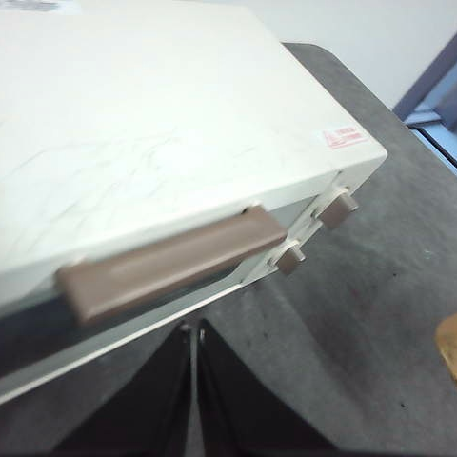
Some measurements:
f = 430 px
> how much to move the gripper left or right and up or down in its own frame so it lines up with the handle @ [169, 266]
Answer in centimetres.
1.2 to the left, 2.0 down
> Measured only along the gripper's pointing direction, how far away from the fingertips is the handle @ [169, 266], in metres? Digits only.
0.079
